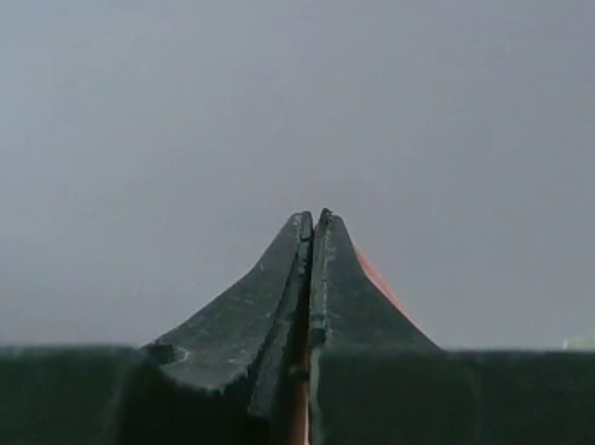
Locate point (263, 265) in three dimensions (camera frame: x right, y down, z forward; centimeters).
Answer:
(-0.5, 0.7, 11.5)

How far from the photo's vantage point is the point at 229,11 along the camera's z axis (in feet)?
1.991

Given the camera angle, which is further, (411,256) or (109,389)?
(411,256)

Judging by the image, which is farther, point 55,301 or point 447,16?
point 55,301

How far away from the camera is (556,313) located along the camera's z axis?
789mm

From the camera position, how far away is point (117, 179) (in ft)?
2.539

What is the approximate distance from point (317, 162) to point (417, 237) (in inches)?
5.72

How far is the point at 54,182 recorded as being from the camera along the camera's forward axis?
796 mm

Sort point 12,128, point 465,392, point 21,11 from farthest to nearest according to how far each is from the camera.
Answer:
1. point 12,128
2. point 21,11
3. point 465,392

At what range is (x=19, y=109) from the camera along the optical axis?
0.728 metres

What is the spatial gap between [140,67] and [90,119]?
9.5cm

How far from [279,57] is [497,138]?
226 mm

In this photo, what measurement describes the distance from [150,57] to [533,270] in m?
0.472

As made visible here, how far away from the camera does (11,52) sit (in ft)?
2.228

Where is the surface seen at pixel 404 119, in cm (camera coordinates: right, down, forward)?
(10.5, -10.1, 65.0)

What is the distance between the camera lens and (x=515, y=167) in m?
0.665

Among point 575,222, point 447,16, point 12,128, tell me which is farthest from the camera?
point 12,128

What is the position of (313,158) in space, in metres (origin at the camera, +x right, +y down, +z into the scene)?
(0.017, -0.067, 0.704)

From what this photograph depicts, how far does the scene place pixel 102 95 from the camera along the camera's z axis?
0.697 metres

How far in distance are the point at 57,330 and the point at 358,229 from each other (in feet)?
1.606

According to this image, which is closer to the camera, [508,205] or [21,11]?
[21,11]

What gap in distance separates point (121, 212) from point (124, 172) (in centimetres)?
6.2

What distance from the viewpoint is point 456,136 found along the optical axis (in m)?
0.653
